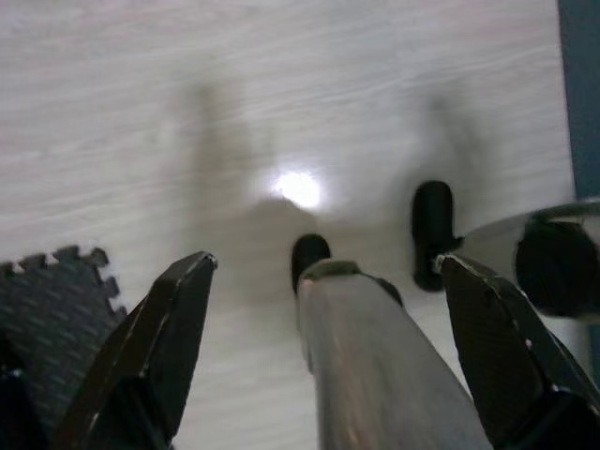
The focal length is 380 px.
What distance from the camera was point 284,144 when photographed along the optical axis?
2.038 ft

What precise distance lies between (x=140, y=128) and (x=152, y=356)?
0.613m

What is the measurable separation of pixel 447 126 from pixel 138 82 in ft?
1.655

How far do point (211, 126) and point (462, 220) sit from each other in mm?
450

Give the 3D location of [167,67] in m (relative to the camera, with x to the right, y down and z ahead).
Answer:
(-0.215, -0.247, 0.596)

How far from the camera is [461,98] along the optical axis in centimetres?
62.9

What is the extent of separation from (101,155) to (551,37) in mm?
762

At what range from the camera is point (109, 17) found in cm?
58.1

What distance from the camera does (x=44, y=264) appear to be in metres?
0.602

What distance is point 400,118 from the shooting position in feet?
2.054

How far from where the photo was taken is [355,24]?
604 millimetres

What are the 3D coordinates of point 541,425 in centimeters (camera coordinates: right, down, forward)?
(4.2, 3.6, 6.8)

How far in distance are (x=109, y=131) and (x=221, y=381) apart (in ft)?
1.487

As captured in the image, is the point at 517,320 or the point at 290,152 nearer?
the point at 517,320

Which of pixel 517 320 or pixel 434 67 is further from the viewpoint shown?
pixel 434 67

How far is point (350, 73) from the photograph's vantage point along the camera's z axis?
0.612m

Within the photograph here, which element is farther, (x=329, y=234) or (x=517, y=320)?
(x=329, y=234)

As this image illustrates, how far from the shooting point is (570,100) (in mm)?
634

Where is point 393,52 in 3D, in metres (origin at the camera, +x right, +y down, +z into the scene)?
(0.144, -0.278, 0.612)

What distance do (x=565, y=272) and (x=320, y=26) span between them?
498 millimetres

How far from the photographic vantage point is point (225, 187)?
0.624 meters
